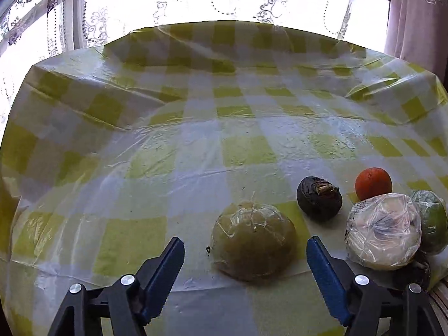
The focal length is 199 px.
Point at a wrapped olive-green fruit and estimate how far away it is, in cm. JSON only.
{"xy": [253, 245], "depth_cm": 11.6}
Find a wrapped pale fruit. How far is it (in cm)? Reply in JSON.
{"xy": [383, 232], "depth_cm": 11.4}
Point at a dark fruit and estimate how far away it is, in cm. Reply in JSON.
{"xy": [319, 198], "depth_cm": 14.9}
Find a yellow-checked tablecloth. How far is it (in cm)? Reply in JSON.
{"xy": [213, 156], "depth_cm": 21.6}
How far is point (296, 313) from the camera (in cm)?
10.6
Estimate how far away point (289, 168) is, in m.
0.206
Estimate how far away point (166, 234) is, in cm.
14.5
